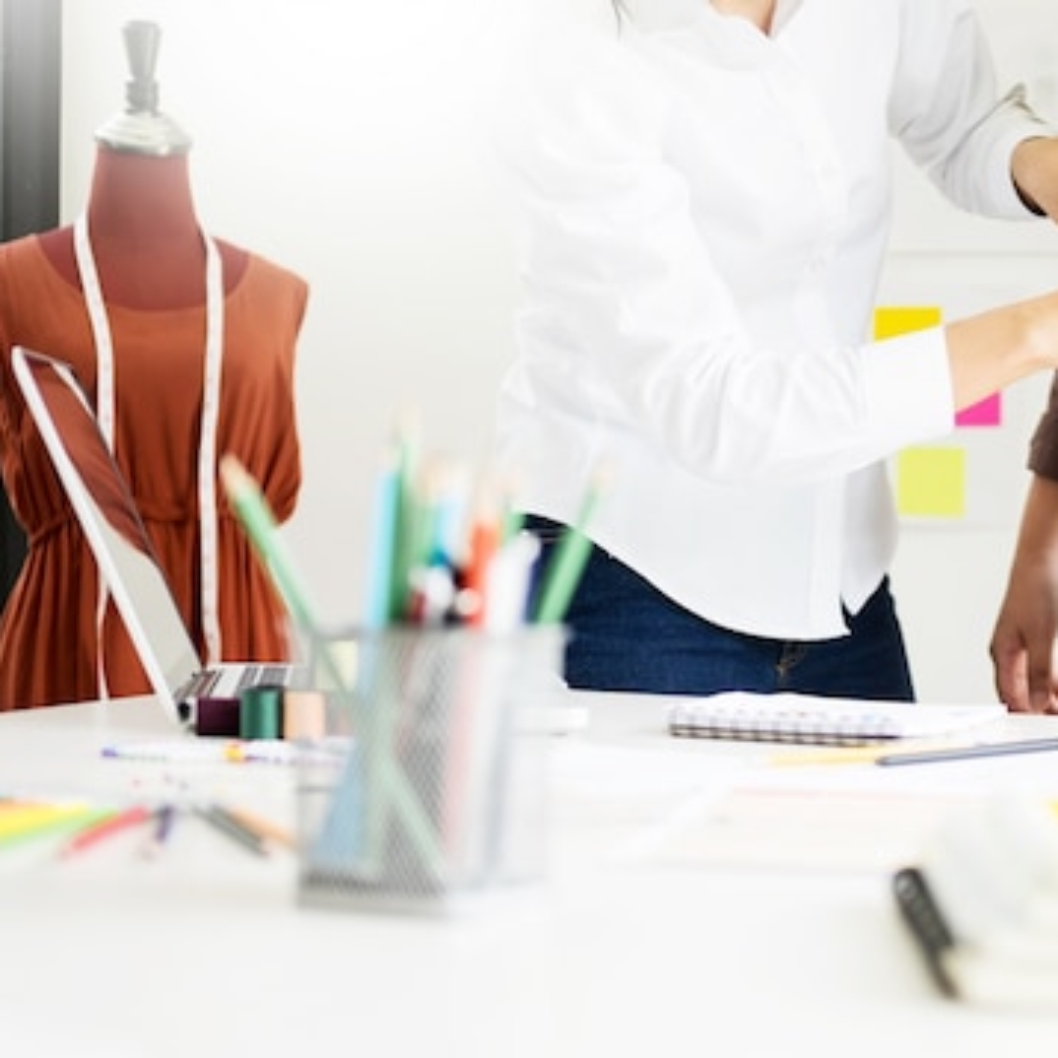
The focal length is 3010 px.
distance from the dress form mannequin at (x=152, y=406) to the laptop at (x=131, y=557) (m) = 1.0
shallower of the laptop and the dress form mannequin = laptop
the laptop measured length (m) = 0.4
